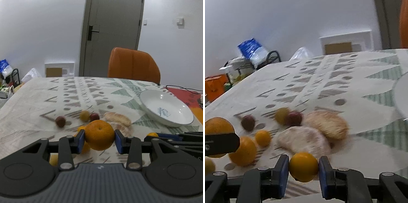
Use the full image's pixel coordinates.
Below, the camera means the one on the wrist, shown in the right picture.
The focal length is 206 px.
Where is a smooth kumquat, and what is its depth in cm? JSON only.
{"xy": [303, 166], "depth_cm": 12.5}
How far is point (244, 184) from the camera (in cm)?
7.9
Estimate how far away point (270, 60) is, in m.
1.959
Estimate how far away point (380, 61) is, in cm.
42.3
